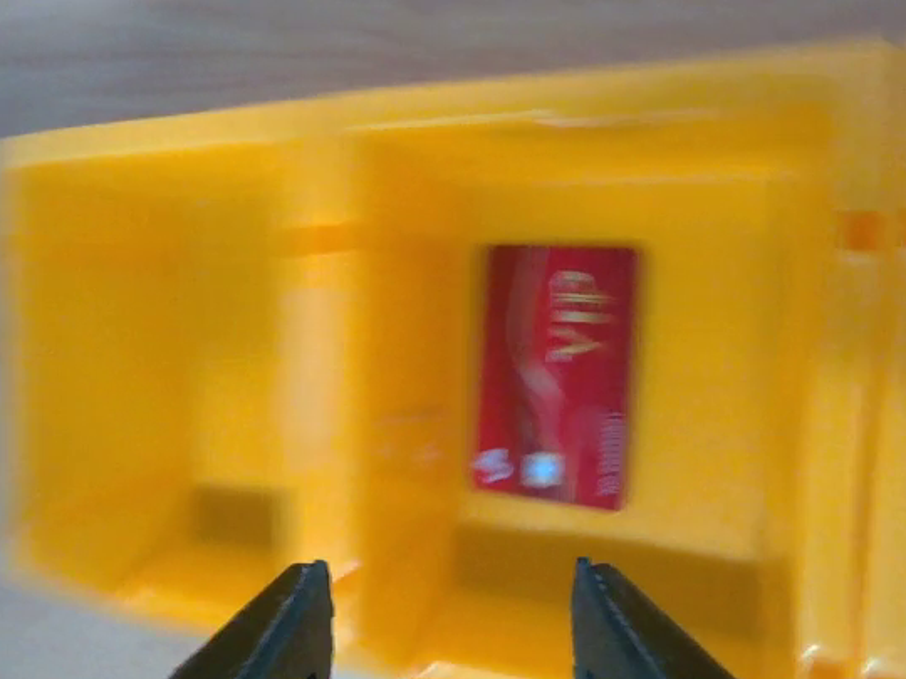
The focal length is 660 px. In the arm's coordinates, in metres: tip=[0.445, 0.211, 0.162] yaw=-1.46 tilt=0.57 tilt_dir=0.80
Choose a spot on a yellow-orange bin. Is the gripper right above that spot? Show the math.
Yellow-orange bin: pixel (737, 168)
Spot straight below the gripper: (608, 456)
Error right in the image ≈ 0.040 m
Error up in the image ≈ 0.091 m
Image right, in the arm's axes = (cos(yaw), sin(yaw)) = (cos(-1.46), sin(-1.46)) = (0.111, -0.994)
Image up, in the arm's axes = (-sin(yaw), cos(yaw)) = (0.994, 0.111)
Move = error right × image right + error up × image up = 0.040 × (0.111, -0.994) + 0.091 × (0.994, 0.111) = (0.095, -0.030) m
New position = tip + move = (0.445, 0.211) + (0.095, -0.030) = (0.540, 0.181) m
Distance to move = √(0.095² + (-0.030)²) = 0.100 m
Lined up (within 0.02 m)? 0.100 ≥ 0.02, so no
